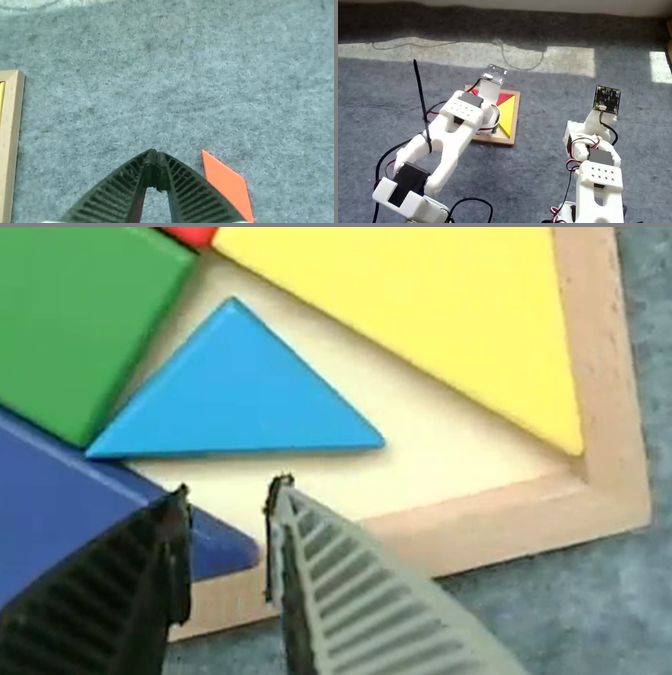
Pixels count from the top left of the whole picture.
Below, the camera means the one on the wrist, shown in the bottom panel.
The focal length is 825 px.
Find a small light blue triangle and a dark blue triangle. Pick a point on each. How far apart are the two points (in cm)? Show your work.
Small light blue triangle: at (233, 398), depth ≈ 12.9 cm
Dark blue triangle: at (24, 496), depth ≈ 13.4 cm
Difference across the image ≈ 3.7 cm
Depth difference = 13.4 - 12.9 = 0.5 cm
Distance = √(difference across the image² + depth difference²) = √(3.7² + 0.5²) = 3.7 cm
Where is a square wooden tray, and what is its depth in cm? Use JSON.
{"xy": [588, 268], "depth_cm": 12.3}
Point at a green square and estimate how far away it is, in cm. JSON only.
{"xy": [38, 293], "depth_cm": 12.5}
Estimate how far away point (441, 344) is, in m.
0.126
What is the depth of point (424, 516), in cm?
13.8
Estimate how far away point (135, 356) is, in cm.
12.7
